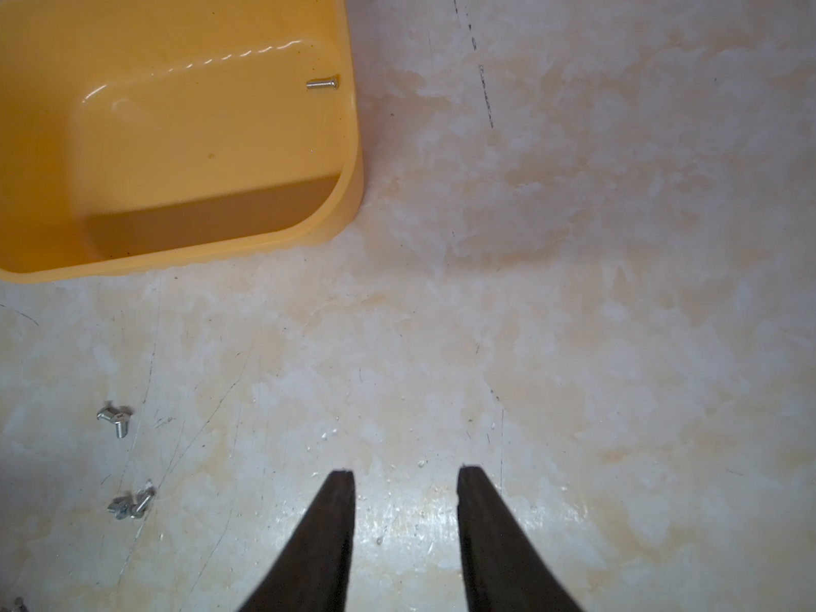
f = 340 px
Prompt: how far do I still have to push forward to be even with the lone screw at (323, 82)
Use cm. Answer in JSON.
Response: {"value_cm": 22.2}

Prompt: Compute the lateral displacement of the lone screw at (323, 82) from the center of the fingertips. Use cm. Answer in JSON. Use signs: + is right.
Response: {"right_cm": -5.8}

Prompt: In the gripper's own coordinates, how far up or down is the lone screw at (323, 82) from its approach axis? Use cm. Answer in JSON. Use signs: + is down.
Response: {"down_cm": -10.9}

